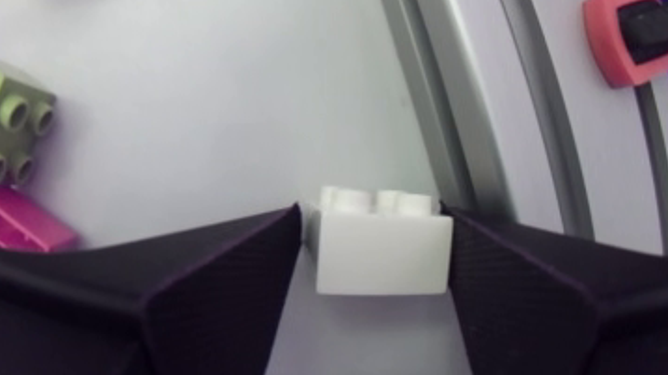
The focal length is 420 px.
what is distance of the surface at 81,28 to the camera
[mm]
Approx. 107 millimeters
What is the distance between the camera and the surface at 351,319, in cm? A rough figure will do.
Approx. 13 centimeters
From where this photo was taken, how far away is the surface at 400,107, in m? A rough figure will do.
Approx. 0.13 meters
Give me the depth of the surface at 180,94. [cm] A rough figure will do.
Approx. 11 centimeters
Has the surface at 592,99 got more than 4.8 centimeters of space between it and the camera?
Yep
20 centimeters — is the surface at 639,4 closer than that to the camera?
Yep
